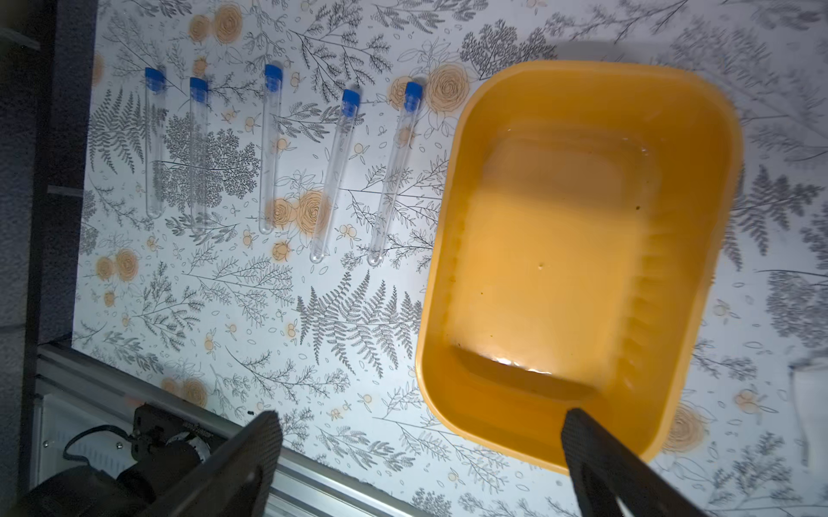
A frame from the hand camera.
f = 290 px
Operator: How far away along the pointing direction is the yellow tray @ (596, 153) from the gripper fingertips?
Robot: 18.4 cm
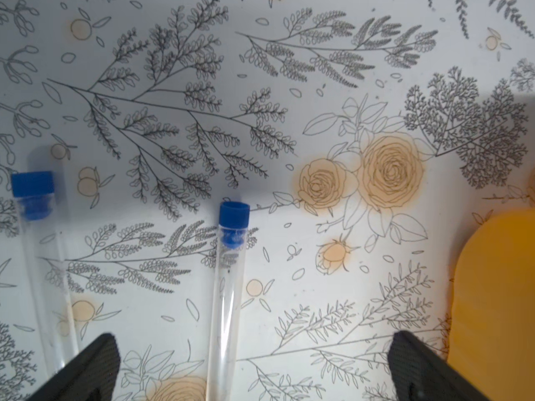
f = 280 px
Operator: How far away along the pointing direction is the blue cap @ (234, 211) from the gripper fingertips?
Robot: 5.4 cm
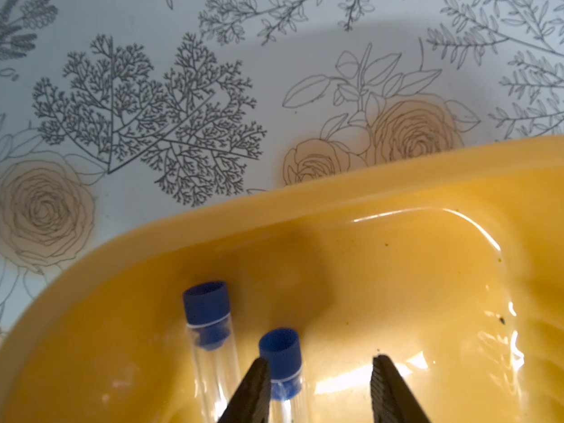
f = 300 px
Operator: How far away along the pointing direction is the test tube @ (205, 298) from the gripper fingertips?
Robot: 2.1 cm
